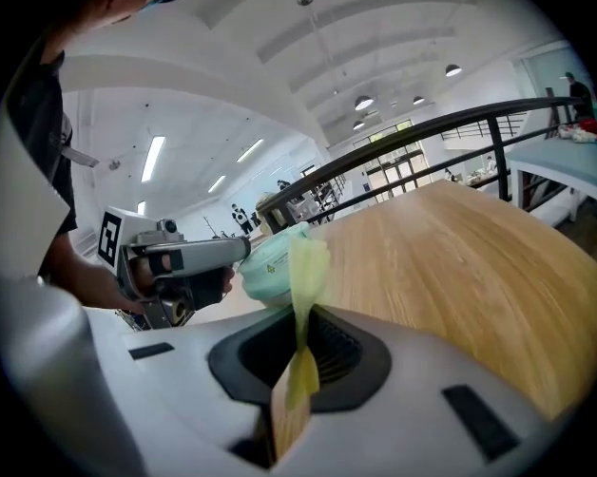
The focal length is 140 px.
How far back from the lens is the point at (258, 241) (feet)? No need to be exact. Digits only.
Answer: 5
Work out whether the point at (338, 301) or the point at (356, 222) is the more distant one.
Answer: point at (356, 222)
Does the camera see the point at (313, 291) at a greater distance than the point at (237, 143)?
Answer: No.
